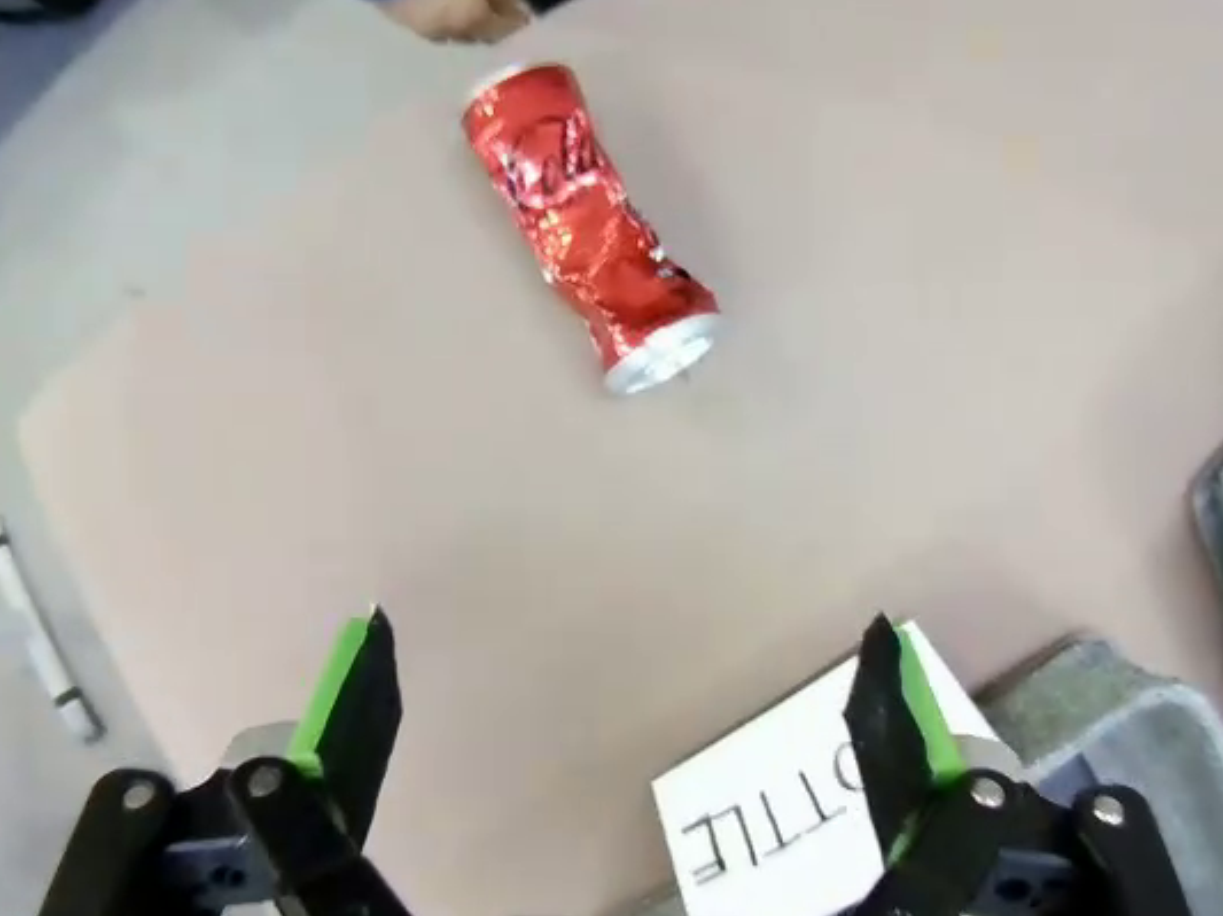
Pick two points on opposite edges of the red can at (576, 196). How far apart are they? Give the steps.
Real span: about 13.2 cm
Endpoints: (504, 72), (679, 373)
Apparent span = sqrt((679 - 504)^2 + (373 - 72)^2) = 348 px
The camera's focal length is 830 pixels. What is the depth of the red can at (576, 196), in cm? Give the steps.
Depth = focal length * real span / apparent span = 830 * 13.2 / 348 = 31.5 cm
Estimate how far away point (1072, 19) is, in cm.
29.1
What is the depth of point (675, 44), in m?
0.314
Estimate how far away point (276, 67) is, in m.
1.212
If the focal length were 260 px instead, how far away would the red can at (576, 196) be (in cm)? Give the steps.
Depth = focal length * real span / apparent span = 260 * 13.2 / 348 = 9.9 cm
